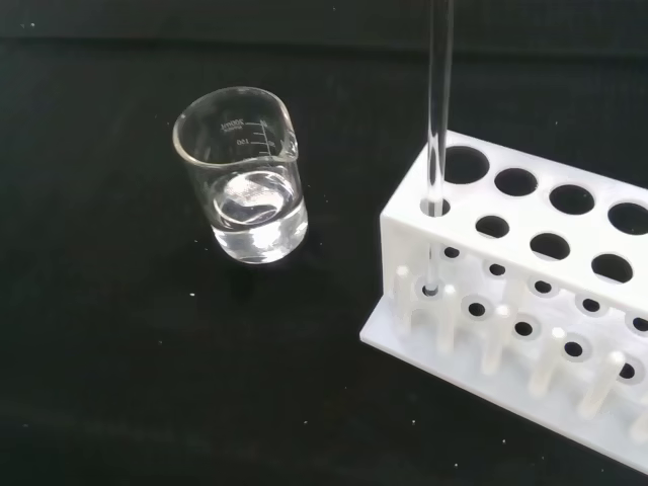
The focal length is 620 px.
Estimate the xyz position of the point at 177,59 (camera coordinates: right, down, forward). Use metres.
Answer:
(-0.133, -0.165, 0.555)

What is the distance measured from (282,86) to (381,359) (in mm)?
262

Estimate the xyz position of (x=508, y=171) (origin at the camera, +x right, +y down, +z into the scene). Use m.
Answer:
(0.097, -0.039, 0.330)

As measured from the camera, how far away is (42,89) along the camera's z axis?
1.798ft

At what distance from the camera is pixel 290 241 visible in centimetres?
40.9

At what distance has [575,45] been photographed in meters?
0.511

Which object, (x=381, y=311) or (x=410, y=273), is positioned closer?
(x=410, y=273)

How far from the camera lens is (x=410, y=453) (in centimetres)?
33.2

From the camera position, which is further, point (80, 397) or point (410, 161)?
point (410, 161)

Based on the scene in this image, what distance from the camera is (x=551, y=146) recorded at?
449 mm

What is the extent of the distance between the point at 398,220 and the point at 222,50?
318 mm

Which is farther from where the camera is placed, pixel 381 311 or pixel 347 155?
pixel 347 155

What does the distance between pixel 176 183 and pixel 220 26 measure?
0.192m

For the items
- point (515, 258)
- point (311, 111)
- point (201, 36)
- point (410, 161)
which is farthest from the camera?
point (201, 36)

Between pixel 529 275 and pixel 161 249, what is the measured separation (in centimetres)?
25.1

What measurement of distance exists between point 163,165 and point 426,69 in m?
0.227

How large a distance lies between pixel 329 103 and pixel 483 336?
0.235 meters

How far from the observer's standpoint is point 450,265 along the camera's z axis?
1.282ft

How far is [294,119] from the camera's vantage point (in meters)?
0.493

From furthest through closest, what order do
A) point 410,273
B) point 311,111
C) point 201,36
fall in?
point 201,36 → point 311,111 → point 410,273

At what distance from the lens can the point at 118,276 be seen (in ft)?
1.378

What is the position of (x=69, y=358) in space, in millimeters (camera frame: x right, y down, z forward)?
(-160, 71, 387)

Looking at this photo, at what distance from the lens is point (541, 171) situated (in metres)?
0.323
